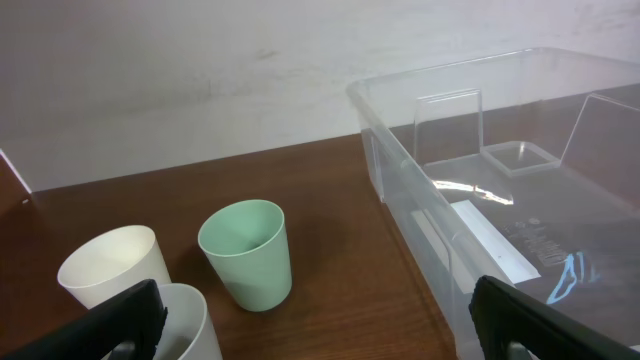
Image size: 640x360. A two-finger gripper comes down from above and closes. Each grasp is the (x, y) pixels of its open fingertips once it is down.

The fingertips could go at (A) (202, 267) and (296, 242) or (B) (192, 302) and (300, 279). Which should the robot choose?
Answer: A

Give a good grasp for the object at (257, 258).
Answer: [[202, 269], [295, 231]]

